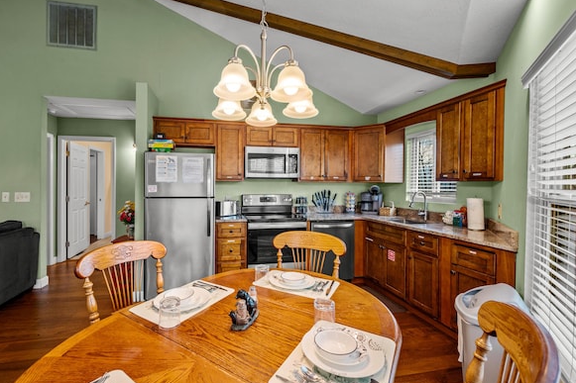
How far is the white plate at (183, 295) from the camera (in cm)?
125.3
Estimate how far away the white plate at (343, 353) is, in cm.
80.5
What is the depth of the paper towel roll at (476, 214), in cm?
245.7
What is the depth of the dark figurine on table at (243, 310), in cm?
108.7
